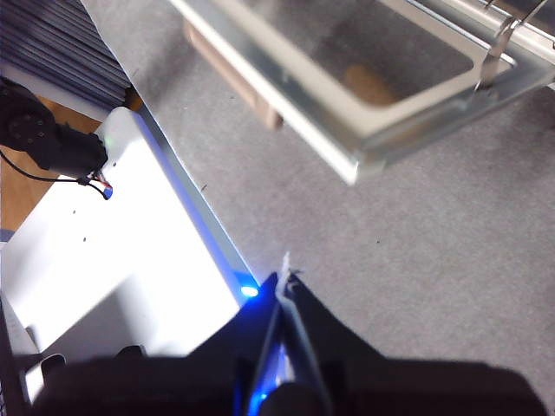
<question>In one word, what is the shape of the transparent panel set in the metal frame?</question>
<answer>Rectangular</answer>
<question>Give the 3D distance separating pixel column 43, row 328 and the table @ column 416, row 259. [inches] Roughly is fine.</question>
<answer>approximately 19 inches</answer>
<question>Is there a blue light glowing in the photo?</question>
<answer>Yes, there is.</answer>
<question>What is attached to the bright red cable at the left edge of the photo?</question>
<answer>The cable at the left edge is black rather than bright red, and it runs to a small connector beside a black mechanical part.</answer>
